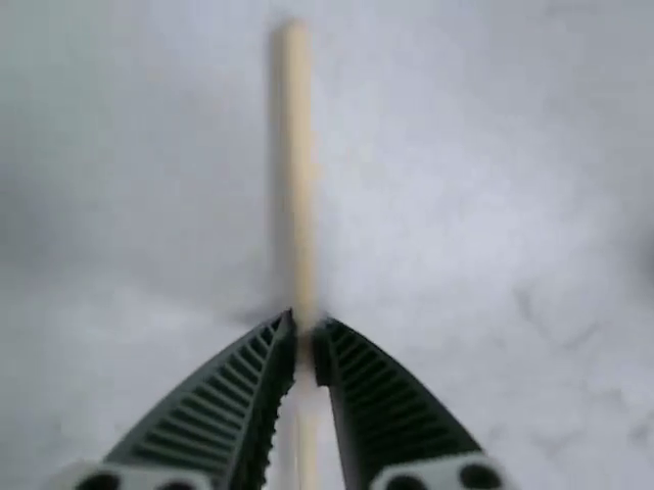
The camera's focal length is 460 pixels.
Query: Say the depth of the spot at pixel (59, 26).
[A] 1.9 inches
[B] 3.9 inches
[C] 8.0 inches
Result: [B] 3.9 inches
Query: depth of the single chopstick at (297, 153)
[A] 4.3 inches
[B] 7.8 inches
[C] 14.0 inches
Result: [A] 4.3 inches
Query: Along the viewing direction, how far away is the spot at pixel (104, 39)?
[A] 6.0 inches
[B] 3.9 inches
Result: [B] 3.9 inches
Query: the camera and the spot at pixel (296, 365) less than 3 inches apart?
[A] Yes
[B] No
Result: [B] No
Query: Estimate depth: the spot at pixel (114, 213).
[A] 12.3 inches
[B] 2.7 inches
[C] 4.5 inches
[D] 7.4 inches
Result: [C] 4.5 inches
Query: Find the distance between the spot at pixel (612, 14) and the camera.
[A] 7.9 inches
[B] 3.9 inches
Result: [B] 3.9 inches
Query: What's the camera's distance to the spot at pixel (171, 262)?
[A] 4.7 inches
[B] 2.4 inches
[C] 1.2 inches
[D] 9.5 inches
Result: [A] 4.7 inches
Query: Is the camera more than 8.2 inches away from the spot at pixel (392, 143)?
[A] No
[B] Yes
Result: [A] No
